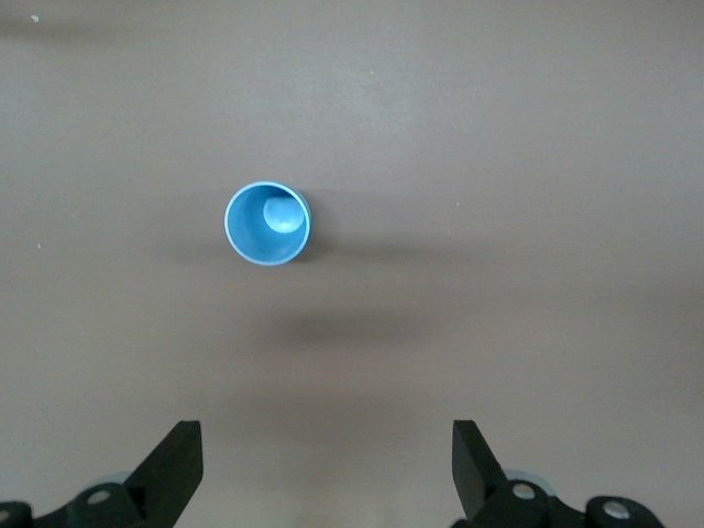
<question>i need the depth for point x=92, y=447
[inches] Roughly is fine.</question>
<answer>Approx. 23 inches</answer>
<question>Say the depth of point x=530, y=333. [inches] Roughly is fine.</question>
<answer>Approx. 21 inches</answer>
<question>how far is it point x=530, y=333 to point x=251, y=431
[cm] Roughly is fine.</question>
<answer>Approx. 39 centimetres</answer>
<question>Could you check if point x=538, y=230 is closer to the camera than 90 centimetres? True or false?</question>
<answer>True</answer>
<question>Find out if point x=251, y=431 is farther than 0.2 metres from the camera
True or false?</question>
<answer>True</answer>
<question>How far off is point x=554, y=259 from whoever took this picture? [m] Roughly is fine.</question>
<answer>Approx. 0.52 metres</answer>
